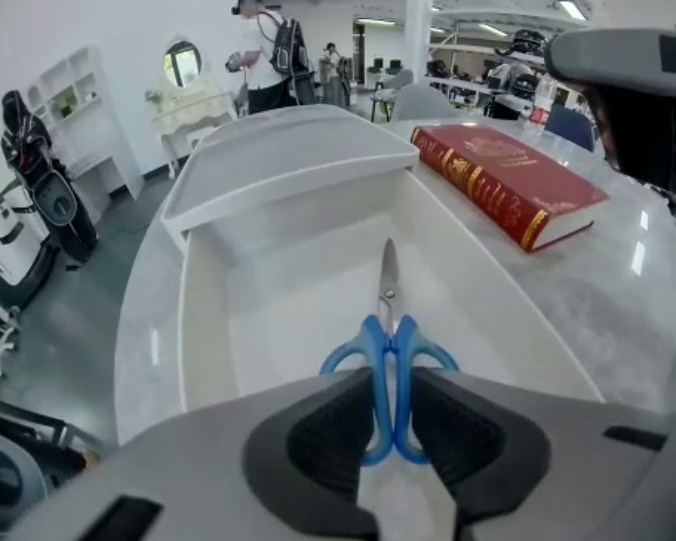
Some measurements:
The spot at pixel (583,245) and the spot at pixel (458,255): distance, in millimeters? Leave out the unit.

221

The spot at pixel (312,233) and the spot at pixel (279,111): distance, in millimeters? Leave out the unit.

236

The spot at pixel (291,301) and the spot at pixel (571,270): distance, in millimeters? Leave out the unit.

274

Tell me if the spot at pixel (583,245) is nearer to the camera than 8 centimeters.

No

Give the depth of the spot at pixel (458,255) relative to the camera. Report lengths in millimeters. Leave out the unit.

133

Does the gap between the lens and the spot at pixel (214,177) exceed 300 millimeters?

No

